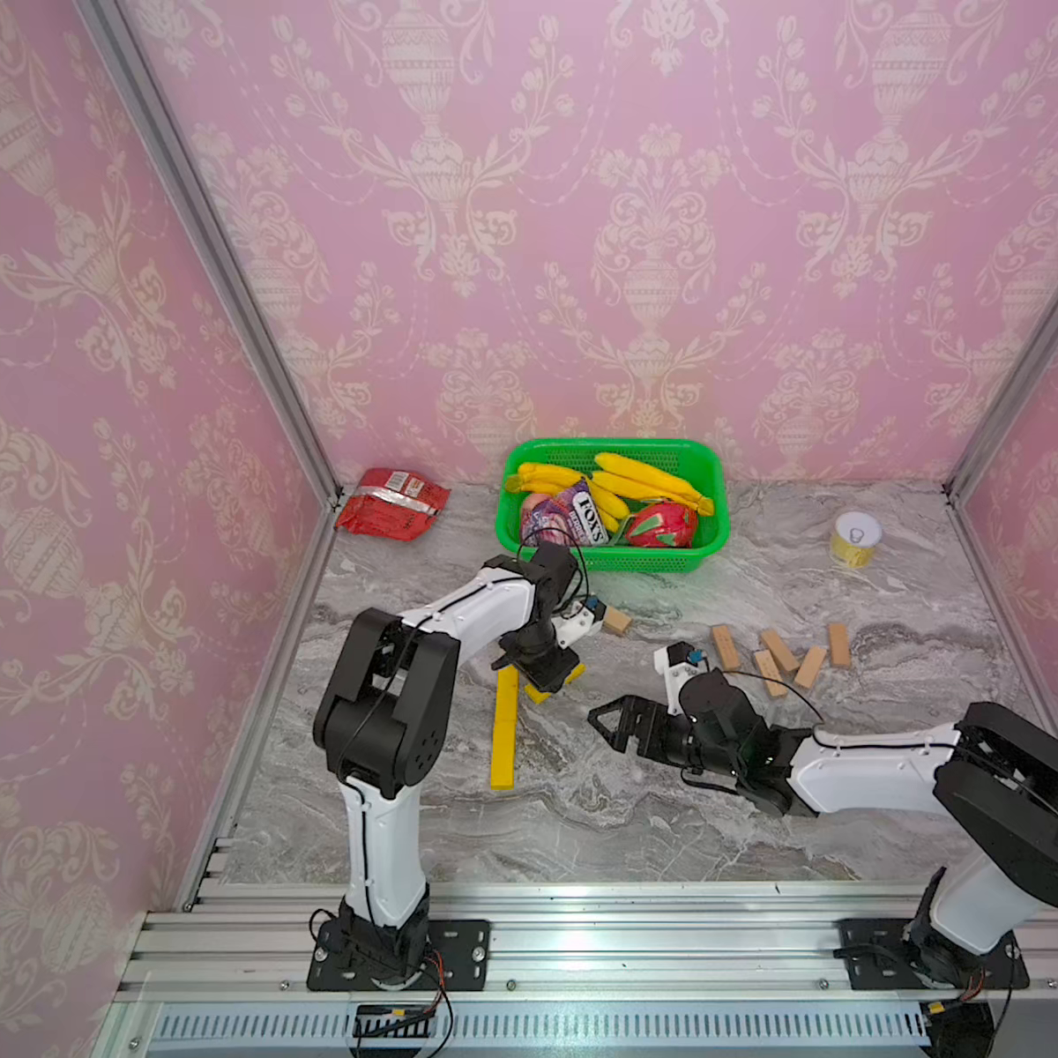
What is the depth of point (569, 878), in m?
0.806
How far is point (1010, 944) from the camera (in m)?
0.756
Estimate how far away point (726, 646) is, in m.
1.003
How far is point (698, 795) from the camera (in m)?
0.874
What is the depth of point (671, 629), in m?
1.045
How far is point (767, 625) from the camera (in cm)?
104.5
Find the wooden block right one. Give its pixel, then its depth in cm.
(726, 648), 100.1 cm
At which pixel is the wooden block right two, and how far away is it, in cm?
(784, 659), 99.1 cm
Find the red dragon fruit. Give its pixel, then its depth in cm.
(666, 523), 105.8 cm
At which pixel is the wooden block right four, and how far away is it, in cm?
(839, 632), 103.1 cm
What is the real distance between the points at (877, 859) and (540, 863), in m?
0.424
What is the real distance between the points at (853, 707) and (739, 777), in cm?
34.7
